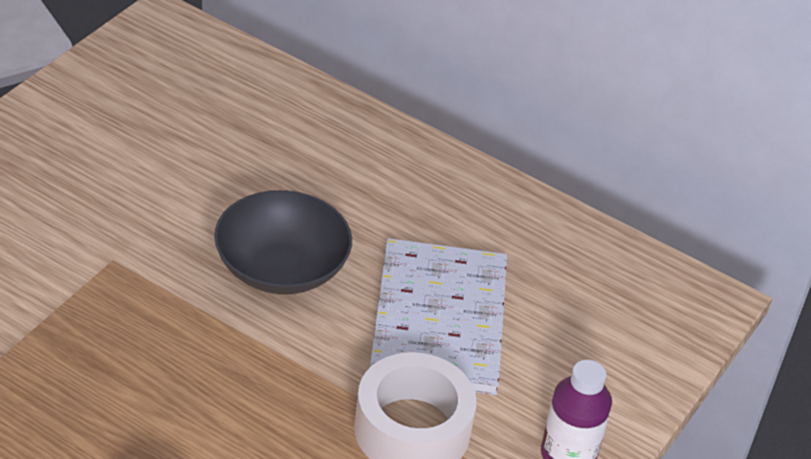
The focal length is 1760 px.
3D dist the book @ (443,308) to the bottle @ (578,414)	0.23m
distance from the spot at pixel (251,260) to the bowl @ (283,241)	0.04m
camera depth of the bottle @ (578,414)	1.59m
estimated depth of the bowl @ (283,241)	1.82m
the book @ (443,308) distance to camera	1.77m
